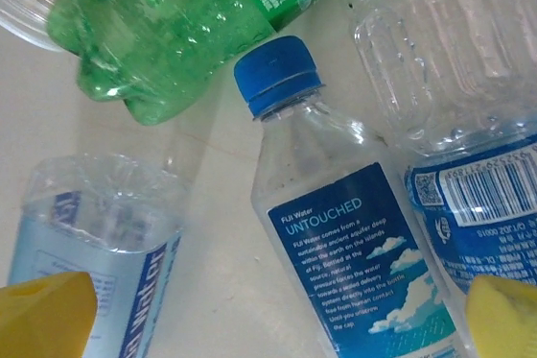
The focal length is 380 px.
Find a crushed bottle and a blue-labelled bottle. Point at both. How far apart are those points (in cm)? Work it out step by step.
Crushed bottle: at (96, 243), depth ≈ 13.7 cm
Blue-labelled bottle: at (326, 243), depth ≈ 12.2 cm
Offset in the image plane ≈ 8.2 cm
Depth offset = 13.7 − 12.2 = 1.5 cm
Distance = √(offset in the image plane² + depth offset²) = √(8.2² + 1.5²) = 8.3 cm
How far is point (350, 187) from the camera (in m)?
0.120
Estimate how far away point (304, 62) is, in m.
0.136
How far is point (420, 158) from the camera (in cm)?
12.4
